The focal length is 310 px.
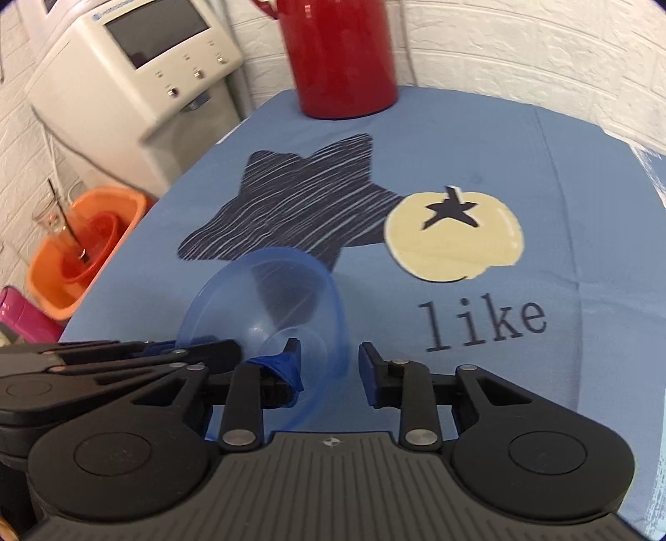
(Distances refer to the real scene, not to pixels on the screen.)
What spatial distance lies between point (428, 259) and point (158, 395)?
183mm

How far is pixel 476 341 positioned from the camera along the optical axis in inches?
6.59

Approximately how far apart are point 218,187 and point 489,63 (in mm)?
389

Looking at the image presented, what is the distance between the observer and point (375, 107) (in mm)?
347

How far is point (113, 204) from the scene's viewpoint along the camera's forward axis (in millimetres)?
527

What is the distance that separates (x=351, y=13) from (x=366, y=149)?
0.17m

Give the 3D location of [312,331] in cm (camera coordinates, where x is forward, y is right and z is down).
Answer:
(16.8, -1.1, 3.2)

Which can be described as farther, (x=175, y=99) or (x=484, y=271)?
(x=175, y=99)

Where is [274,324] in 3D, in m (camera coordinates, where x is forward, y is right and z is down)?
(0.169, -0.033, 0.029)

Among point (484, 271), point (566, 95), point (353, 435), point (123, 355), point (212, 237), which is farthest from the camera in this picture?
point (566, 95)

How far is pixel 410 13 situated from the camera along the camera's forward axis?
301mm

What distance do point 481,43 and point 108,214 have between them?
0.75 m

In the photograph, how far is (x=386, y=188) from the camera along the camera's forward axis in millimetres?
259

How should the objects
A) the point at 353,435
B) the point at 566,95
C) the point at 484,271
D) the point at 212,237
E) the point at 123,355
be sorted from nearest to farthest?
the point at 353,435 → the point at 123,355 → the point at 484,271 → the point at 212,237 → the point at 566,95

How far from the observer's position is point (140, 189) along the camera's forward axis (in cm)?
47.8

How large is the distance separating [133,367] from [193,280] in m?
0.15

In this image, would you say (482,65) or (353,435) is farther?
(482,65)

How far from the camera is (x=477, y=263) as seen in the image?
0.20 metres

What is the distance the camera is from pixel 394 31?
332 mm

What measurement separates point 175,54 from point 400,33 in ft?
1.05

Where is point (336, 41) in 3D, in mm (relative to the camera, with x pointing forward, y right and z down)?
(284, 3, -264)

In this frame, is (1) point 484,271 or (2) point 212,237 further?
(2) point 212,237

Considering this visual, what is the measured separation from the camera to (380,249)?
220 millimetres
